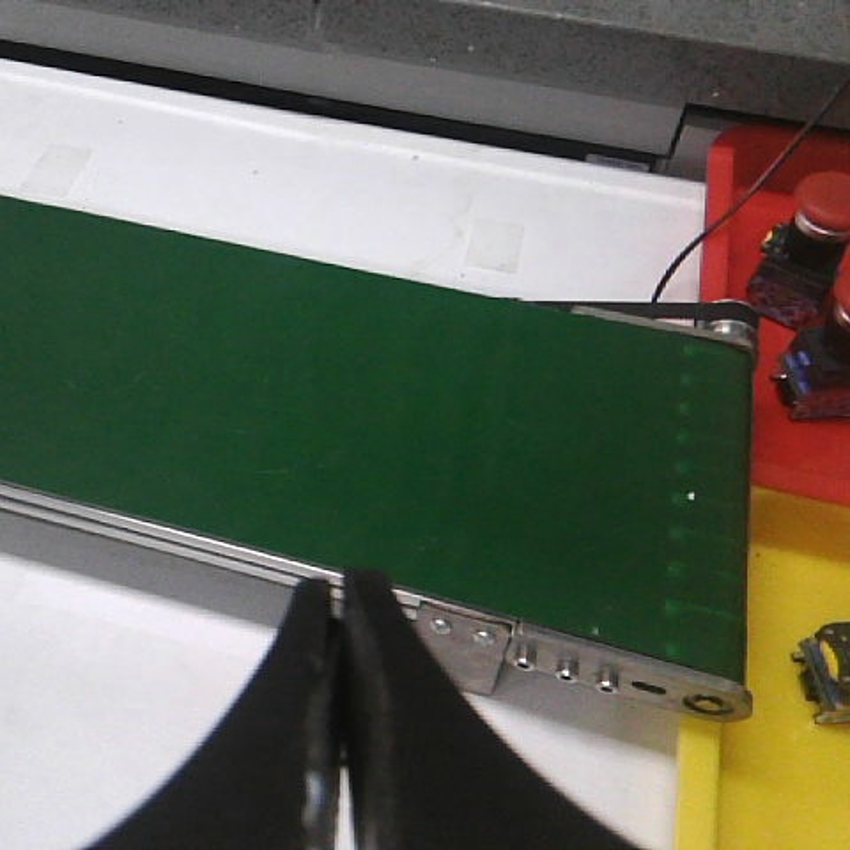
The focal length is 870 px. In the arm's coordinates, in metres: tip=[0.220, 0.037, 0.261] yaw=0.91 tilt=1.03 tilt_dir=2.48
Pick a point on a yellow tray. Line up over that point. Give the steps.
Yellow tray: at (778, 780)
Where the gripper would land: below the image
Error right in the image ≈ 0.160 m
Error up in the image ≈ 0.047 m
Image right, in the arm's axes = (cos(yaw), sin(yaw)) = (cos(0.91), sin(0.91)) = (0.614, 0.790)
Image up, in the arm's axes = (-sin(yaw), cos(yaw)) = (-0.790, 0.614)
Move = error right · image right + error up · image up = 0.160 · (0.614, 0.790) + 0.047 · (-0.790, 0.614) = (0.061, 0.155) m
Target = tip + move = (0.220, 0.037) + (0.061, 0.155) = (0.281, 0.192) m
Distance to move = √(0.061² + 0.155²) = 0.167 m
Lined up before the move (within 0.02 m)? 0.167 ≥ 0.02, so no
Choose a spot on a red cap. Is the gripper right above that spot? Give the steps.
Red cap: at (838, 202)
Where the gripper would land: below the image
Error right in the image ≈ 0.232 m
Error up in the image ≈ 0.279 m
Image right, in the arm's axes = (cos(yaw), sin(yaw)) = (cos(0.91), sin(0.91)) = (0.614, 0.790)
Image up, in the arm's axes = (-sin(yaw), cos(yaw)) = (-0.790, 0.614)
Move = error right · image right + error up · image up = 0.232 · (0.614, 0.790) + 0.279 · (-0.790, 0.614) = (-0.078, 0.355) m
Target = tip + move = (0.220, 0.037) + (-0.078, 0.355) = (0.142, 0.392) m
Distance to move = √((-0.078)² + 0.355²) = 0.363 m
Lined up (within 0.02 m)? 0.363 ≥ 0.02, so no
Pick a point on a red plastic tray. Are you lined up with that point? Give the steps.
Red plastic tray: at (838, 461)
Where the gripper would land: below the image
Error right in the image ≈ 0.232 m
Error up in the image ≈ 0.188 m
Image right, in the arm's axes = (cos(yaw), sin(yaw)) = (cos(0.91), sin(0.91)) = (0.614, 0.790)
Image up, in the arm's axes = (-sin(yaw), cos(yaw)) = (-0.790, 0.614)
Move = error right · image right + error up · image up = 0.232 · (0.614, 0.790) + 0.188 · (-0.790, 0.614) = (-0.006, 0.299) m
Target = tip + move = (0.220, 0.037) + (-0.006, 0.299) = (0.214, 0.336) m
Distance to move = √((-0.006)² + 0.299²) = 0.299 m
Lined up (within 0.02 m)? 0.299 ≥ 0.02, so no
